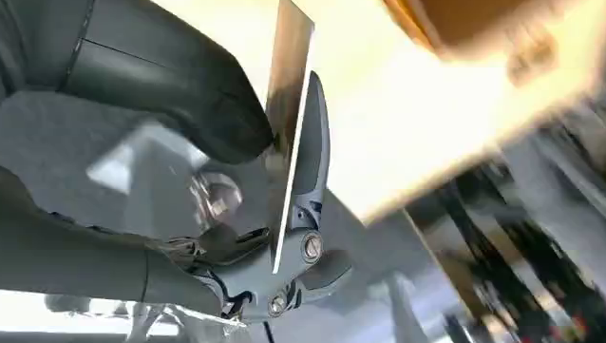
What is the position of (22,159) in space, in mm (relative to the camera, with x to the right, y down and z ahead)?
(-887, -38, 1220)

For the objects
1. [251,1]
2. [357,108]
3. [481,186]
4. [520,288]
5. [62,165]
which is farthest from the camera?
[520,288]

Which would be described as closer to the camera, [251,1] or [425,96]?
[251,1]

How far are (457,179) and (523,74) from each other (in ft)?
1.813

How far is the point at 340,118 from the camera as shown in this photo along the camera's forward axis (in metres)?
0.414

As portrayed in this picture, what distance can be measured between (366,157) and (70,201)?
1.331 metres

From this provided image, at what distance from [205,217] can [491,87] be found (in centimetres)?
131.8

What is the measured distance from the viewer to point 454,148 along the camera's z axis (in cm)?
55.2

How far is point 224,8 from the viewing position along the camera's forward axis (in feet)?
0.907

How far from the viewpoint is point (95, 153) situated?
1.305 meters

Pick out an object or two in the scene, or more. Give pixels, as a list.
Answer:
- card (289, 112)

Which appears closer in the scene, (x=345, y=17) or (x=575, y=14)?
(x=345, y=17)

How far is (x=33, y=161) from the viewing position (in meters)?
1.239

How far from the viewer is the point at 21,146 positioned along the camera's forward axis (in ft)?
3.883

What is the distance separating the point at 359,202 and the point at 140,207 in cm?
82.3

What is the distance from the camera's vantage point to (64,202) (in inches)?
56.21

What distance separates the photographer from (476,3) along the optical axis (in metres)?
0.195

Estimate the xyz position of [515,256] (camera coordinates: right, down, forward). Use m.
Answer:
(0.880, 0.352, 1.792)
